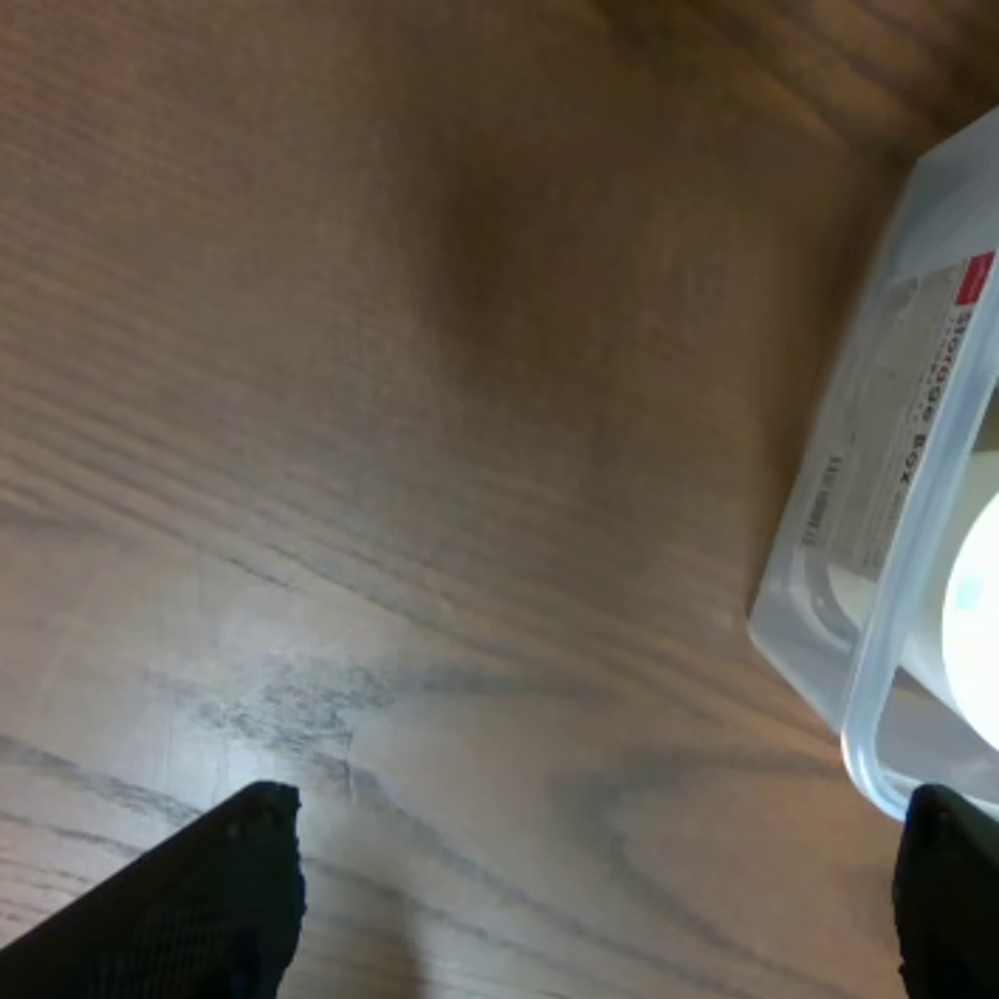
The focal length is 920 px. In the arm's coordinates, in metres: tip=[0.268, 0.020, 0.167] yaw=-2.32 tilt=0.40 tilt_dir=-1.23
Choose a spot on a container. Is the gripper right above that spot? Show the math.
Container: pixel (890, 424)
Going straight down, the gripper lands at: (463, 567)
Error right in the picture ≈ 0.103 m
Error up in the picture ≈ 0.043 m
Picture right, in the arm's axes = (cos(yaw), sin(yaw)) = (cos(-2.32), sin(-2.32)) = (-0.681, -0.732)
Picture up, in the arm's axes = (-sin(yaw), cos(yaw)) = (0.732, -0.681)
Move = error right · picture right + error up · picture up = 0.103 · (-0.681, -0.732) + 0.043 · (0.732, -0.681) = (-0.039, -0.105) m
New position = tip + move = (0.268, 0.020) + (-0.039, -0.105) = (0.229, -0.085) m
Length of the move = √((-0.039)² + (-0.105)²) = 0.112 m
Lined up (within 0.02 m)? 0.112 ≥ 0.02, so no
